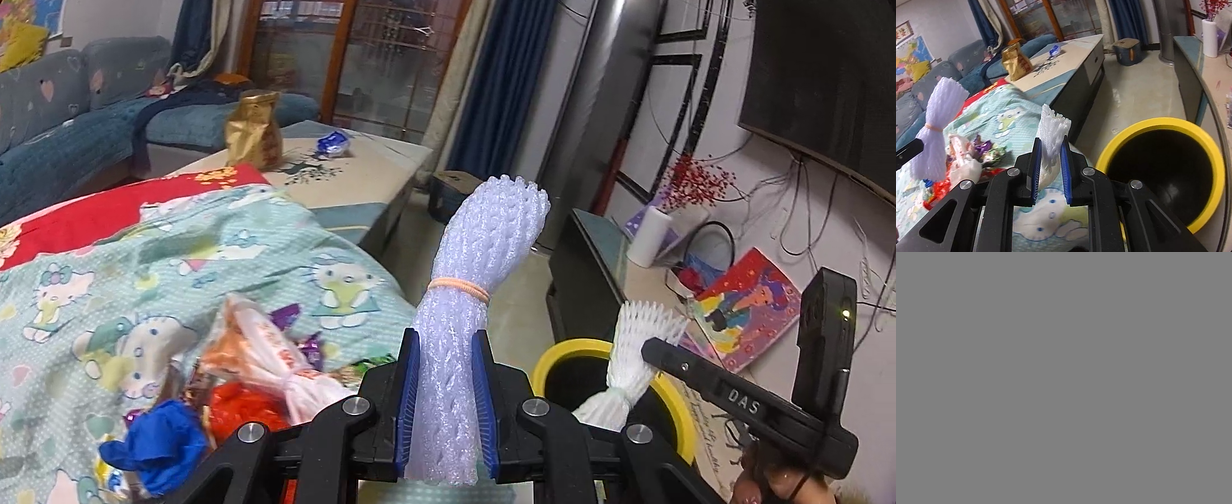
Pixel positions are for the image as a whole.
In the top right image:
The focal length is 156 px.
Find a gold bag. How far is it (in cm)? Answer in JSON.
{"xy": [1016, 61], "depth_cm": 106.4}
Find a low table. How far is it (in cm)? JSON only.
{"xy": [1073, 57], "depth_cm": 108.2}
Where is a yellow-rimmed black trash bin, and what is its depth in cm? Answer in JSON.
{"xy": [1164, 167], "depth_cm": 30.6}
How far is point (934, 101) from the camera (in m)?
0.16
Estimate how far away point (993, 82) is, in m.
2.09
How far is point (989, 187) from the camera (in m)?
0.07
